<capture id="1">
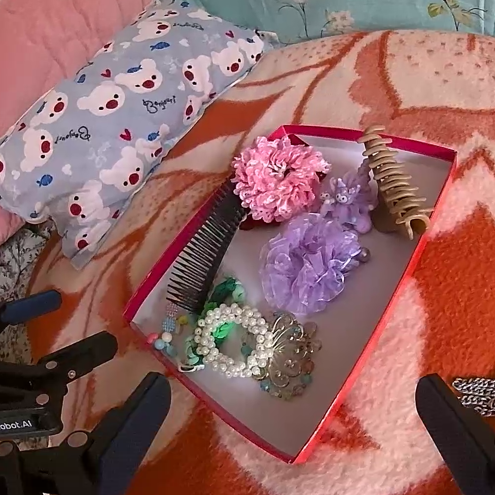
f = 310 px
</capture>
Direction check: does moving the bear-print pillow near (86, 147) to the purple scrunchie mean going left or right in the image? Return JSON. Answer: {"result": "right"}
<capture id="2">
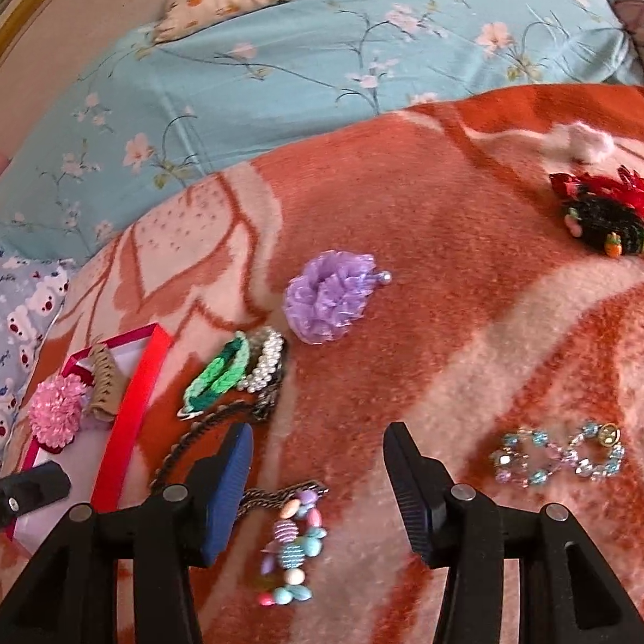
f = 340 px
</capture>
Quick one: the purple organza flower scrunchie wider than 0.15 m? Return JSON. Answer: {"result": false}
